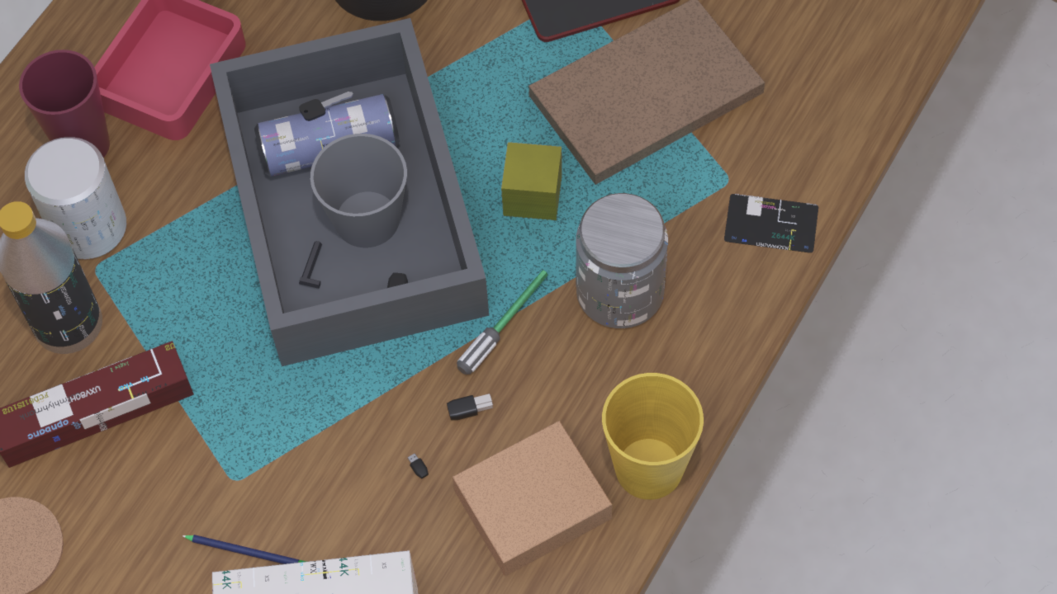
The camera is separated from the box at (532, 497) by 1.8 meters.
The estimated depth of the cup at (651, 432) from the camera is 1.8 meters.
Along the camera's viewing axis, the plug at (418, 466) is 1.8 meters out.
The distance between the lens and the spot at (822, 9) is 2.1 meters.
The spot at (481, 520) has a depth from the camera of 1.8 meters.
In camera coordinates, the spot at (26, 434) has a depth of 1.8 meters.
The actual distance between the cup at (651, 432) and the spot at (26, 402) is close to 0.6 meters.
